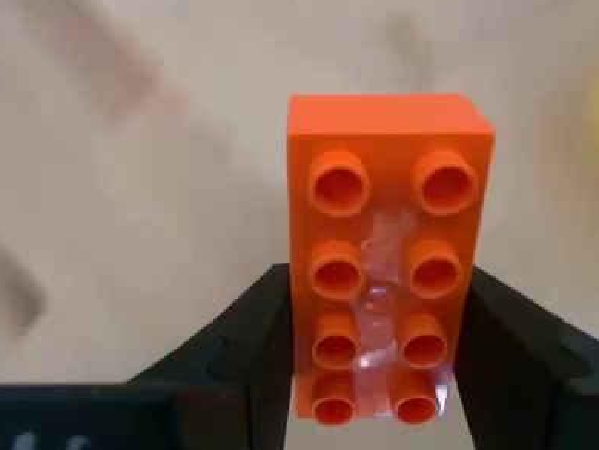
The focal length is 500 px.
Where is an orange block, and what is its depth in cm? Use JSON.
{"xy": [389, 151], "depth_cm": 7.8}
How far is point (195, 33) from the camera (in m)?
0.20
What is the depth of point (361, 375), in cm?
9.9
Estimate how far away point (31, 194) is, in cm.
19.7
